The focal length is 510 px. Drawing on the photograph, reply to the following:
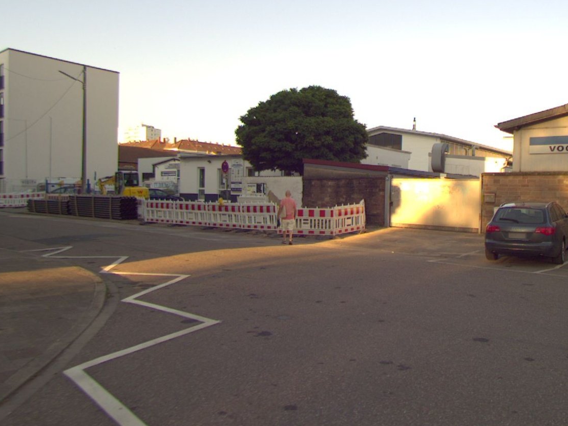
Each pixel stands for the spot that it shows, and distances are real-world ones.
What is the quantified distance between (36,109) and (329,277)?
55612 millimetres

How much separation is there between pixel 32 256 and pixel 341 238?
9.46 m

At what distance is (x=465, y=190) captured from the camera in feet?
62.5

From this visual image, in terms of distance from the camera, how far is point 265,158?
94.0ft

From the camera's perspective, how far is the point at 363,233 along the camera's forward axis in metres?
18.7

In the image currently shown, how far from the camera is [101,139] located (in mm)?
61612

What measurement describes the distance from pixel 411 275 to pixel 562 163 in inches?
423

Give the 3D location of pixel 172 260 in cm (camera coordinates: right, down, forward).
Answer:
(-237, 98, 1125)

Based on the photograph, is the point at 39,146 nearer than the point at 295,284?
No

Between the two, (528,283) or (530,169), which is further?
(530,169)

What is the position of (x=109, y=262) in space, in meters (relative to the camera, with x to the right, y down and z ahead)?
(-3.65, 1.01, 11.11)

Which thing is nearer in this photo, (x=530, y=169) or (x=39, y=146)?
(x=530, y=169)

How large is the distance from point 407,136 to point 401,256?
34.8 m

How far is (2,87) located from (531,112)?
178ft

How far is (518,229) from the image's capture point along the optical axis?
11575 millimetres

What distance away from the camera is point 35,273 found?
9.04 meters

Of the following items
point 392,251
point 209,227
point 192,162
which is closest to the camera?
point 392,251

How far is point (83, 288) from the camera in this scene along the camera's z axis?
7801 millimetres

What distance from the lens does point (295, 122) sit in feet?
82.6

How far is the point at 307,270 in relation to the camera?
32.3 feet

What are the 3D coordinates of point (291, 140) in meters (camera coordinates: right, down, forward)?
(0.42, -3.74, 26.99)

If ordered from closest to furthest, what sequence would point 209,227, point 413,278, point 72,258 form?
1. point 413,278
2. point 72,258
3. point 209,227

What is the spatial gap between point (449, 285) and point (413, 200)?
12.8 meters
